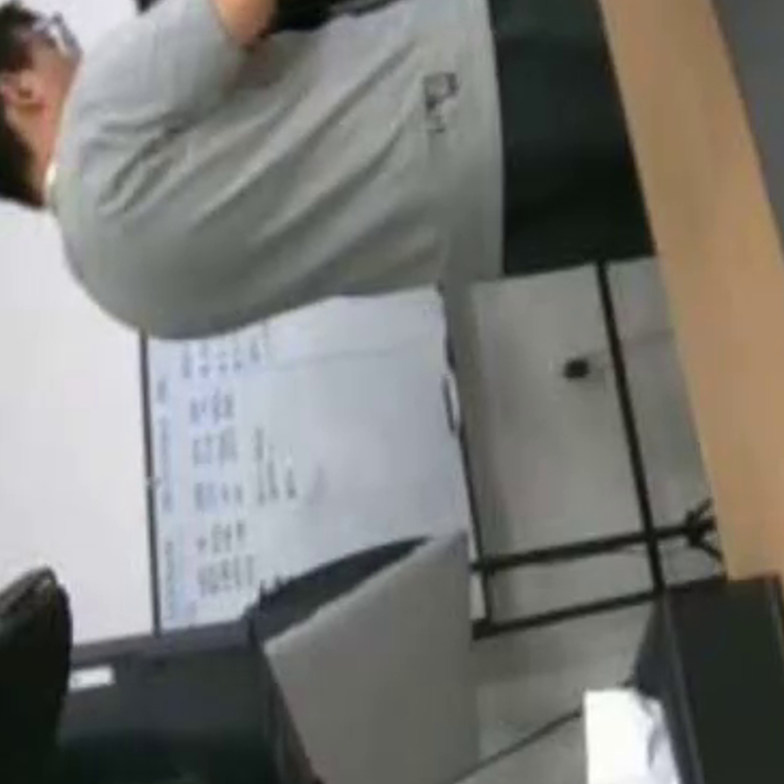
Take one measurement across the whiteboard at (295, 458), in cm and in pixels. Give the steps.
Actual span ≈ 94.0 cm
Edge pixels: (151, 479), (457, 436)
Span in the image = √((457 - 151)² + (479 - 436)²) = 309 px
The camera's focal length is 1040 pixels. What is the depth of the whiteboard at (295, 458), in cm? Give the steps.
Depth = focal length × actual span / span in the image = 1040 × 94.0 / 309 = 316.4 cm
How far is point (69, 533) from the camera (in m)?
3.23
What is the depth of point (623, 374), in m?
3.57
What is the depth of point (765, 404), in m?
0.79
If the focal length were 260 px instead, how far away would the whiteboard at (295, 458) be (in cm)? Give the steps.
Depth = focal length × actual span / span in the image = 260 × 94.0 / 309 = 79.1 cm
